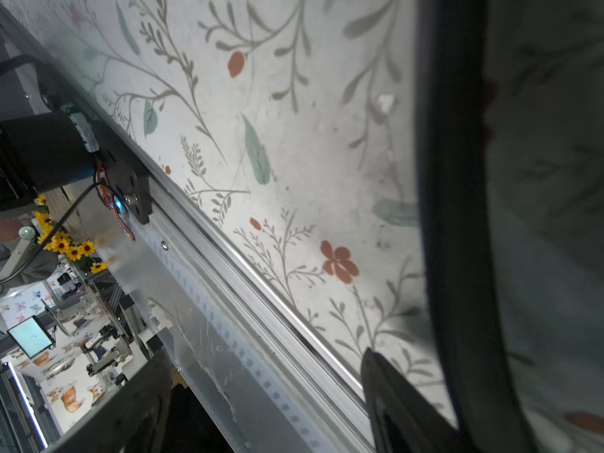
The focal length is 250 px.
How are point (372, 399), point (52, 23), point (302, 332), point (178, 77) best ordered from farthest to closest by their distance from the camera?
point (52, 23) > point (302, 332) > point (178, 77) > point (372, 399)

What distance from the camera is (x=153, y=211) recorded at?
0.219 m

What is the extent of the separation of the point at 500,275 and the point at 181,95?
0.146 m

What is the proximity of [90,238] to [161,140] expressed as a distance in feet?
1.916

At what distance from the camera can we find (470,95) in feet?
0.204

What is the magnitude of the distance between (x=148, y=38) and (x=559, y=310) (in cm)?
18.7

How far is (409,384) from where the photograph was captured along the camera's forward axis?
80 millimetres

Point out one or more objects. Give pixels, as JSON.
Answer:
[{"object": "strap", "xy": [457, 196]}]

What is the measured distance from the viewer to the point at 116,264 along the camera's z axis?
1.658 ft

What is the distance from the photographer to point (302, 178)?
0.102 meters

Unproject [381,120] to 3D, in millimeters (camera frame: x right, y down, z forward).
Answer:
(22, -28, 76)

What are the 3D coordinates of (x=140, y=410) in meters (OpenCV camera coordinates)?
(-0.046, 0.049, 0.068)

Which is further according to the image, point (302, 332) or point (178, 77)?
point (302, 332)

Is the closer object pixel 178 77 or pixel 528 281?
pixel 528 281

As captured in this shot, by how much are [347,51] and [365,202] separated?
4.3 cm

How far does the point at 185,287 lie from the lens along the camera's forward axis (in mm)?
254

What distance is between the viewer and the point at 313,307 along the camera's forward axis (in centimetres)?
13.5

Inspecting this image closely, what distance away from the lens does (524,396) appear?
0.088 metres
